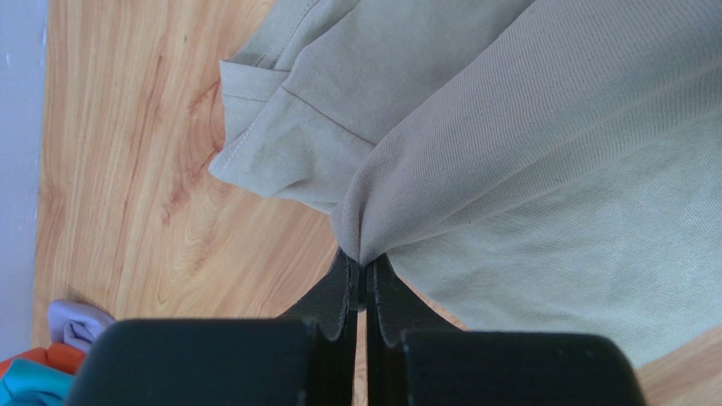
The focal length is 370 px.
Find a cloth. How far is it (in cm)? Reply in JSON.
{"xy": [79, 322], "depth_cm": 34.5}
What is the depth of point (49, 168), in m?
0.31
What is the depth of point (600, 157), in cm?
14.8
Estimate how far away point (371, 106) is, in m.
0.18
